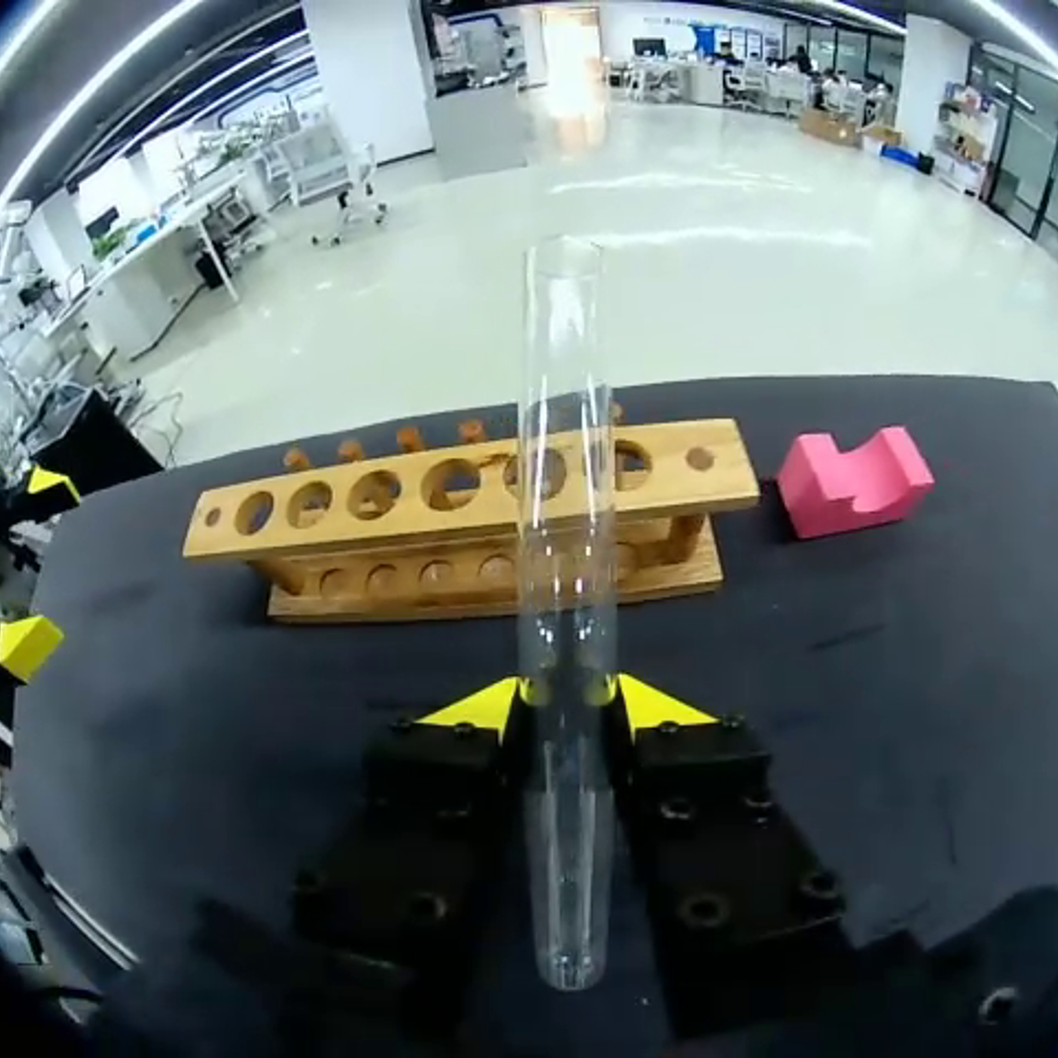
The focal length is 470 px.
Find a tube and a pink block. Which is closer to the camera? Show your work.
Tube: pixel (567, 556), depth ≈ 9.6 cm
Pink block: pixel (836, 490), depth ≈ 20.4 cm
Compare the depths: 9.6 < 20.4
Answer: tube
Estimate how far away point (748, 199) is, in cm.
240.0
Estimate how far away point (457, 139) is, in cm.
257.2
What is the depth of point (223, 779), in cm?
16.8
